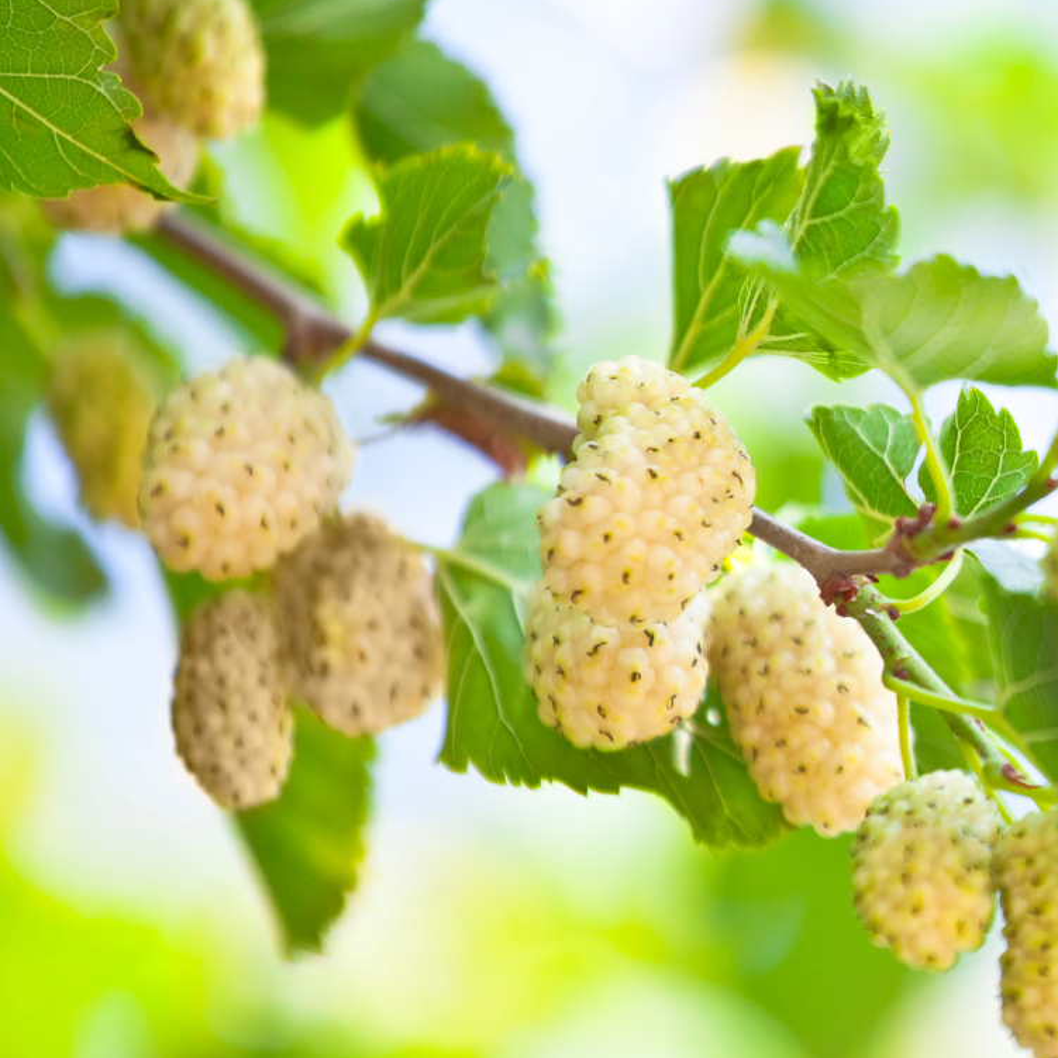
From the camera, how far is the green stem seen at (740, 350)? 18.7 centimetres
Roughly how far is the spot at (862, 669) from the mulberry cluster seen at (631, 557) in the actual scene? 3.3 centimetres
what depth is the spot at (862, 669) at 19.2 centimetres
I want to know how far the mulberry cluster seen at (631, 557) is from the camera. 16.7 centimetres
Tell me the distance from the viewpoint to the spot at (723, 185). 20.1 centimetres
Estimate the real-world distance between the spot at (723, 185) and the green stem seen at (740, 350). 2.2 centimetres
